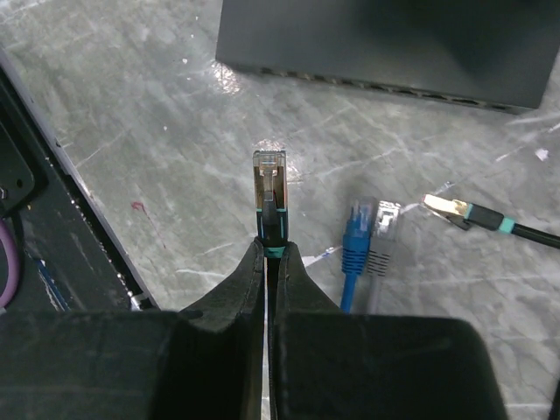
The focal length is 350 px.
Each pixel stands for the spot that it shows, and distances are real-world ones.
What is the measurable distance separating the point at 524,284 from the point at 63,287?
31.5 centimetres

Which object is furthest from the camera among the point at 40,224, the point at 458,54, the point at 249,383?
the point at 40,224

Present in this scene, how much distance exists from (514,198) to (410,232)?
0.055 meters

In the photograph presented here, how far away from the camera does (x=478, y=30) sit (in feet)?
0.495

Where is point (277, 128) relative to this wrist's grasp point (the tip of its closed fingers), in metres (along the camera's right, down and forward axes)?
(0.000, -0.066, 0.057)

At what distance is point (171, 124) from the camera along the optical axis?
0.739 ft

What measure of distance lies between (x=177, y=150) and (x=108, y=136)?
0.181 ft

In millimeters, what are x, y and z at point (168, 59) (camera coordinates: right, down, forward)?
(-75, -95, 219)

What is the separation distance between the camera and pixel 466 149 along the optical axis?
0.594 ft

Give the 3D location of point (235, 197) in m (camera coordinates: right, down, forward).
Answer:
(-0.032, -0.007, 0.220)

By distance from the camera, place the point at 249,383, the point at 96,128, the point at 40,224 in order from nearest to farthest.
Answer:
the point at 249,383 → the point at 96,128 → the point at 40,224

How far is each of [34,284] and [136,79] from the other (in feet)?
0.609

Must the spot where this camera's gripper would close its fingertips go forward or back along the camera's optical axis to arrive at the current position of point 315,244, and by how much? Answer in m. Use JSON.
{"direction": "forward", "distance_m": 0.062}

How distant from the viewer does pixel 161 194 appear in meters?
0.235

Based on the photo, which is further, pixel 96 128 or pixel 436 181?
pixel 96 128

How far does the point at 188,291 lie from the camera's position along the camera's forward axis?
24.1 cm

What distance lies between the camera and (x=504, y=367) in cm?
19.2

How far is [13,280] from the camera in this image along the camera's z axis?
26.8cm

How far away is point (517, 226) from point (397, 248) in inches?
2.41

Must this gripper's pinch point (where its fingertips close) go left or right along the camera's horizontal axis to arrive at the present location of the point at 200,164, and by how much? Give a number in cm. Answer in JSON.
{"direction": "left", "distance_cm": 5.0}

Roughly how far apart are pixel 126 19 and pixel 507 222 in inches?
10.19

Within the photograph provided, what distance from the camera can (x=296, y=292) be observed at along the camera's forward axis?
0.090 meters

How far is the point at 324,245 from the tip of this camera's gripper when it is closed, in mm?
67

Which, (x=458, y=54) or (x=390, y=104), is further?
(x=390, y=104)

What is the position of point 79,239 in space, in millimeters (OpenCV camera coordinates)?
(-156, 23, 257)

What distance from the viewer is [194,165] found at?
0.738 feet
